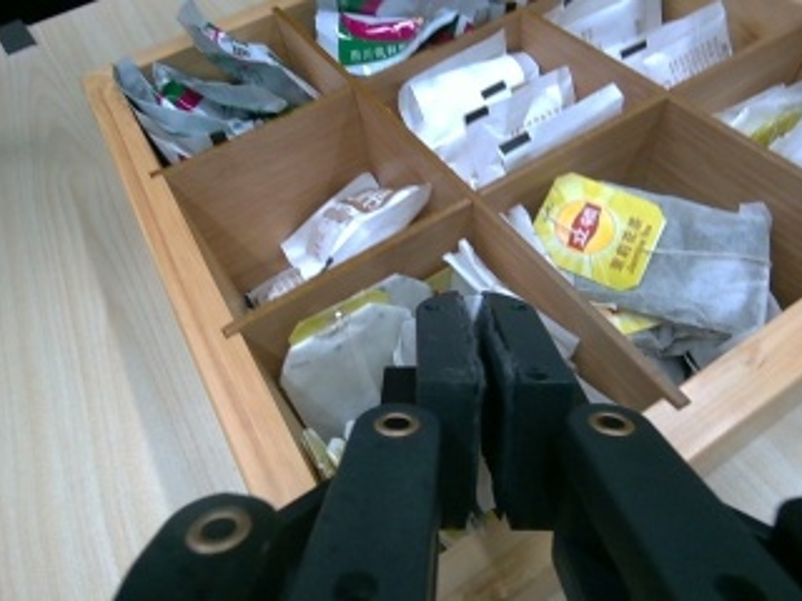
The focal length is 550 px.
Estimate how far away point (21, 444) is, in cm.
20.3
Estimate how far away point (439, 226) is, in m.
0.141
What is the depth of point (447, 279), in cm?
15.1
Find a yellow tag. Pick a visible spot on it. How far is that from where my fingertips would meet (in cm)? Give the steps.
Where the fingertips would meet: pixel (465, 331), depth ≈ 11.2 cm
Yellow tag: pixel (597, 224), depth ≈ 14.9 cm
Ahead = object depth - fingertip depth = 14.9 - 11.2 = 3.7 cm
Right of the fingertips ≈ 3.9 cm
Down from the fingertips ≈ -2.7 cm
Total distance = sqrt(ahead^2 + right^2 + down^2) = sqrt(3.7^2 + 3.9^2 + (-2.7)^2) = 6.0 cm
